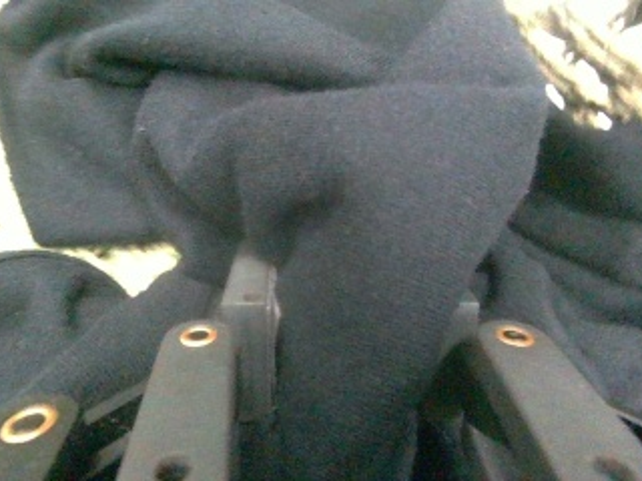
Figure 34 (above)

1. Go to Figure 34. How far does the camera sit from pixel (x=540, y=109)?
7.2 centimetres.
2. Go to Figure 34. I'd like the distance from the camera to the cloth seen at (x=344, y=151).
6.7 centimetres.
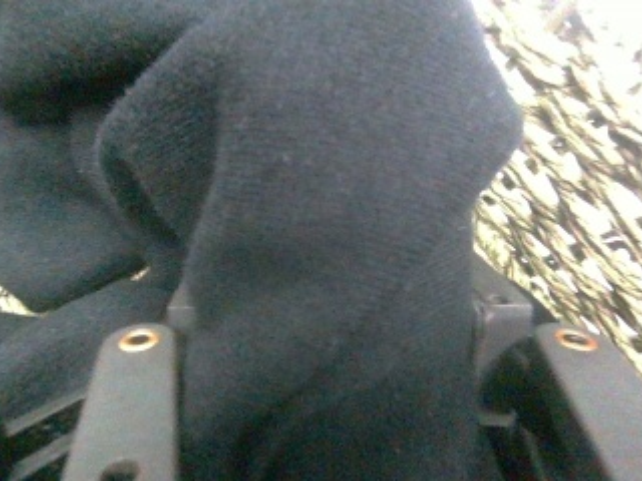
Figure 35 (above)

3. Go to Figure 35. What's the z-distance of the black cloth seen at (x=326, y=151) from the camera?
5.8 centimetres.
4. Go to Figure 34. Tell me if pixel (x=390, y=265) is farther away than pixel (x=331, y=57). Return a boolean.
False
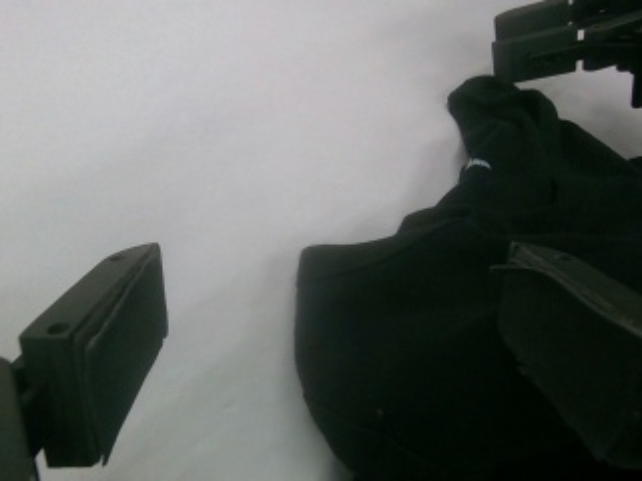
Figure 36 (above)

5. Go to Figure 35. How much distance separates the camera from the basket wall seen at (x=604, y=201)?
9.8 centimetres.
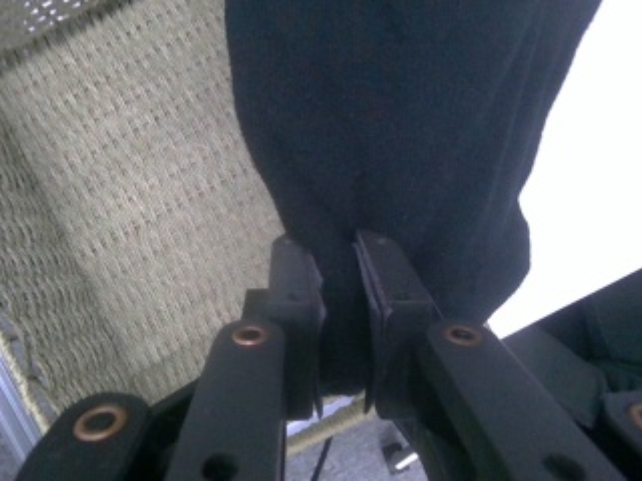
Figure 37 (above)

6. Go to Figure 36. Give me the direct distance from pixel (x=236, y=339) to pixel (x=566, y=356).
11.2 centimetres.
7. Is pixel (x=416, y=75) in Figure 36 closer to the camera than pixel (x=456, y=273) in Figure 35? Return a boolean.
False
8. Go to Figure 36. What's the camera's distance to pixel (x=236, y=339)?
16.2 centimetres.
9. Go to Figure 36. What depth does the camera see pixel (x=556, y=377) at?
8.5 centimetres.
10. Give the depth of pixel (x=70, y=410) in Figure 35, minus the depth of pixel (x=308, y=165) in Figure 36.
-15.5 centimetres.
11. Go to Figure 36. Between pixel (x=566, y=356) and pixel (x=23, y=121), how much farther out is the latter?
10.6 centimetres.
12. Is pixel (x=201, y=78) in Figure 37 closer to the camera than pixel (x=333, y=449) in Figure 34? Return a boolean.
False
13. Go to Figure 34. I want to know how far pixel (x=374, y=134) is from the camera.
6.8 centimetres.
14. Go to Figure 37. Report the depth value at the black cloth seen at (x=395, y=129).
12.6 centimetres.
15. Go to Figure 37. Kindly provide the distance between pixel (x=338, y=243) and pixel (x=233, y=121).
28.3 centimetres.
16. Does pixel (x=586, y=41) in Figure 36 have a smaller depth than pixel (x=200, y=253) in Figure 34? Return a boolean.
False
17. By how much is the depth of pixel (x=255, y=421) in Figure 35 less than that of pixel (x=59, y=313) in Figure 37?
23.8 centimetres.
